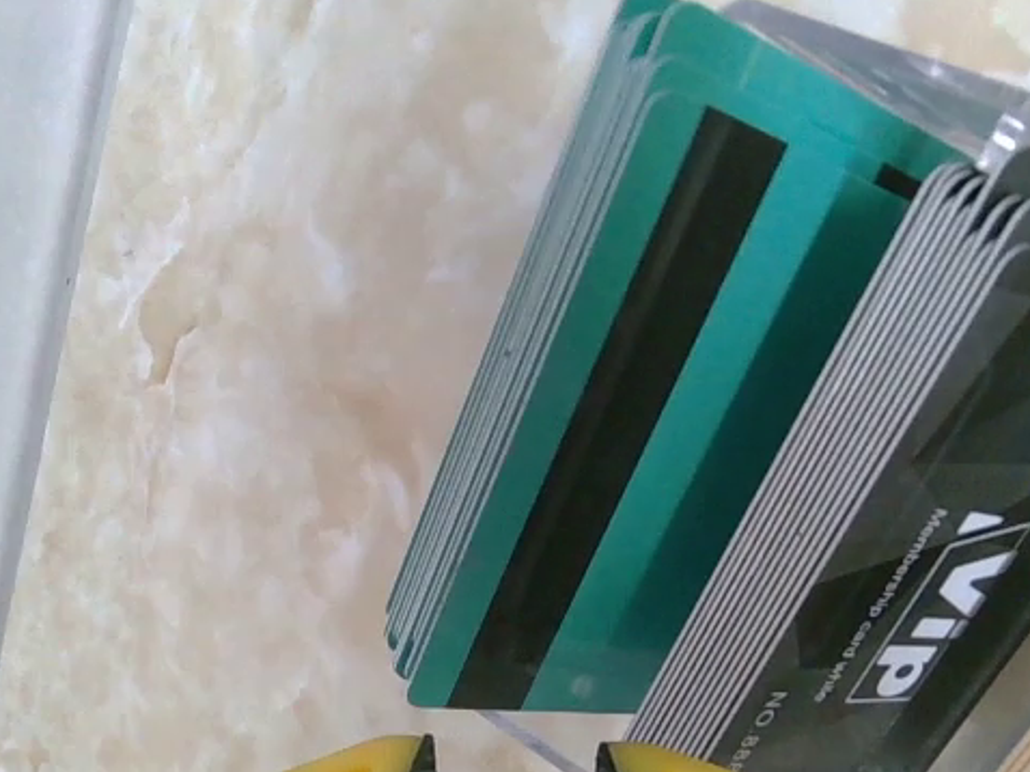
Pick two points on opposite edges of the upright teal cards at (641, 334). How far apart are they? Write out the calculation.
Actual size ≈ 9.3 cm
Endpoints: (431, 703), (798, 61)
Size in the image = √((798 − 431)² + (703 − 61)²) = 739 px
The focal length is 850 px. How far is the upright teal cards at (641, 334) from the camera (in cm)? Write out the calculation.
Distance from the camera = focal length × actual size ÷ size in the image = 850 × 9.3 ÷ 739 = 10.7 cm
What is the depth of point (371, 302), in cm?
22.0
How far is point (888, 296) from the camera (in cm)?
8.7
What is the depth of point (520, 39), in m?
0.186
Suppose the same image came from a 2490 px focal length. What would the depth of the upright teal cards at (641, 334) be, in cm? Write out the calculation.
Distance from the camera = focal length × actual size ÷ size in the image = 2490 × 9.3 ÷ 739 = 31.3 cm
